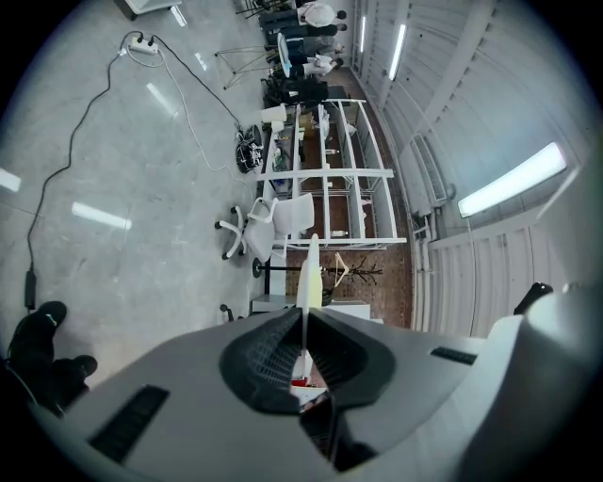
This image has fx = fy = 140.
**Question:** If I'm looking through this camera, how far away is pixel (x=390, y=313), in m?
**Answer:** 1.714 m

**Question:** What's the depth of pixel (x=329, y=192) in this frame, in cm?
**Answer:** 209.0 cm

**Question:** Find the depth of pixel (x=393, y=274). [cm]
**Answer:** 182.4 cm

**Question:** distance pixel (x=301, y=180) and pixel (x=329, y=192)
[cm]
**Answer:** 55.3 cm

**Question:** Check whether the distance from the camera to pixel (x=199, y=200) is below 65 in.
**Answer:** yes

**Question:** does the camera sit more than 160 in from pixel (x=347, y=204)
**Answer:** no

